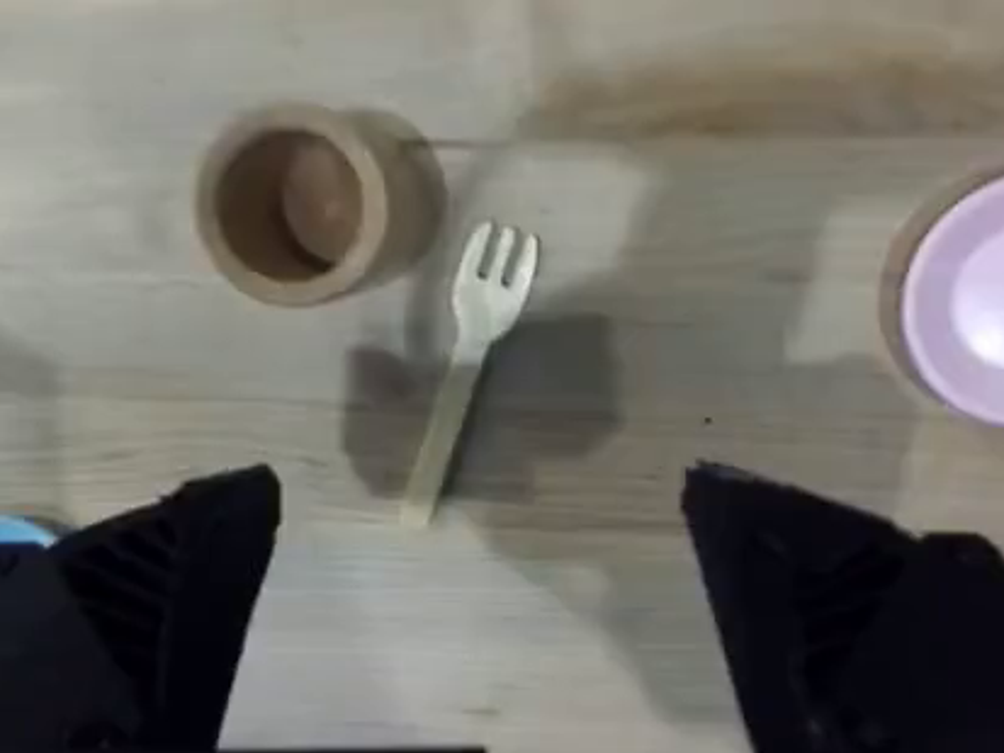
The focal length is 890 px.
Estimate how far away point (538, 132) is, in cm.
29.6
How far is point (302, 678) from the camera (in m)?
0.351
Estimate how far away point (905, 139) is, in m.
0.281
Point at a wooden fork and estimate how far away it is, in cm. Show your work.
Pixel: (467, 365)
Edge pixels: (412, 523), (511, 226)
Size in pixels = √((511 − 412)² + (523 − 226)²) = 313 px
Actual size ≈ 11.3 cm
Distance from the camera = focal length × actual size / size in pixels = 890 × 11.3 / 313 = 32.1 cm
